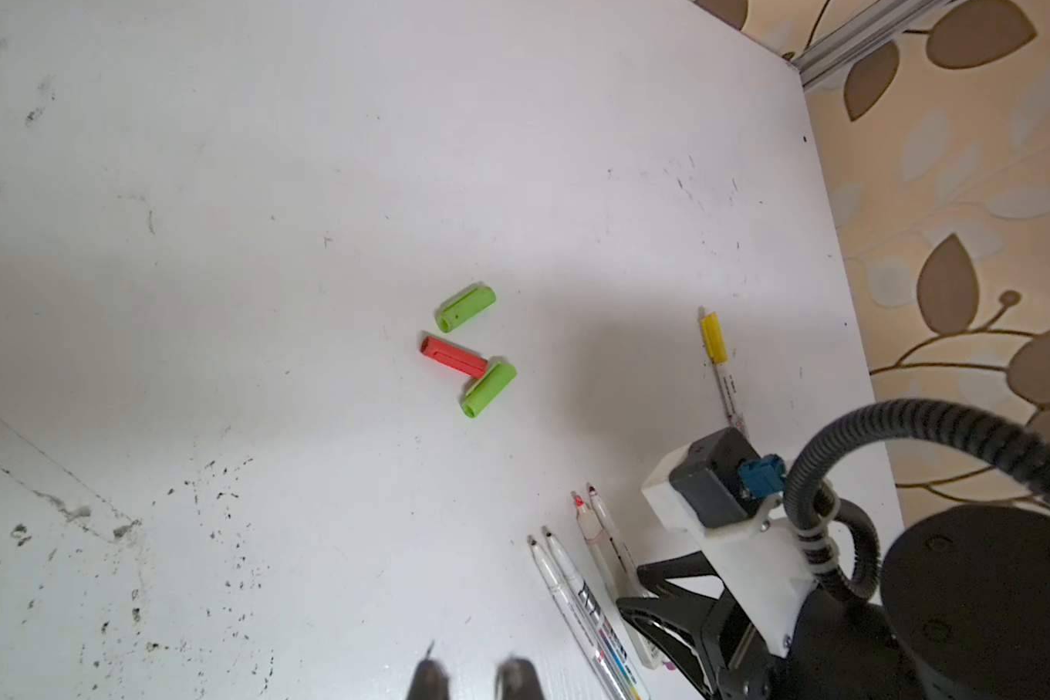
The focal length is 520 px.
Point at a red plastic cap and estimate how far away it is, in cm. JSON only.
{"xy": [454, 356], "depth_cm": 29.5}
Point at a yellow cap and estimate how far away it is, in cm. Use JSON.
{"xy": [711, 322], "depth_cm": 43.4}
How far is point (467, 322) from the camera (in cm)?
31.3
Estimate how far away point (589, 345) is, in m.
0.366
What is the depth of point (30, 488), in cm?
19.2
